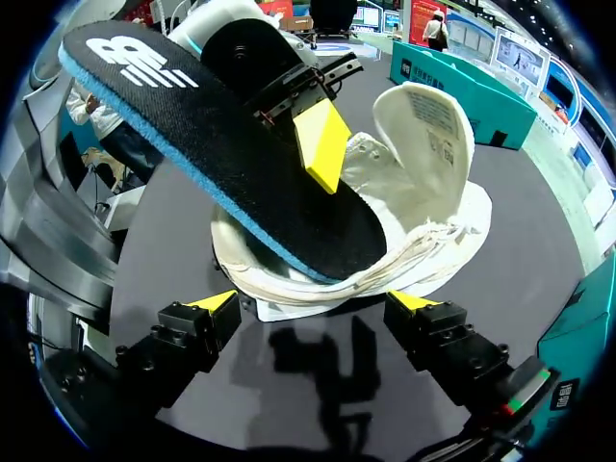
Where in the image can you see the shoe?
(423, 242)

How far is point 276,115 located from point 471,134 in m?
0.123

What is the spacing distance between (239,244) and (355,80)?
60.1cm

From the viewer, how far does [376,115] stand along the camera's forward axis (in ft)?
0.380

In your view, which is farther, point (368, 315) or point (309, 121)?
point (368, 315)

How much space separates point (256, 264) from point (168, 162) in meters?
0.374

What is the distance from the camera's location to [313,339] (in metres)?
0.166

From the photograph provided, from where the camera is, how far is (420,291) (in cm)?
16.6

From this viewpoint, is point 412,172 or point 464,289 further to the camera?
point 464,289

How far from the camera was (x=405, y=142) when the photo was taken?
12.5 cm

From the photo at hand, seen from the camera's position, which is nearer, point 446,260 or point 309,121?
point 309,121

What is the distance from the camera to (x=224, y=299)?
96 millimetres

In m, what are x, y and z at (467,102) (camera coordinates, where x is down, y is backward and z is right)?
(-0.217, -0.244, 0.284)

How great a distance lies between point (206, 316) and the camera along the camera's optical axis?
0.070 meters

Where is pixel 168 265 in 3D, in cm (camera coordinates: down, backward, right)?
(5.7, -21.2, -18.5)

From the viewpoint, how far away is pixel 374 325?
0.551 feet

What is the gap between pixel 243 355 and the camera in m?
0.157

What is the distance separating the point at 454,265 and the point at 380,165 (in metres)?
0.116
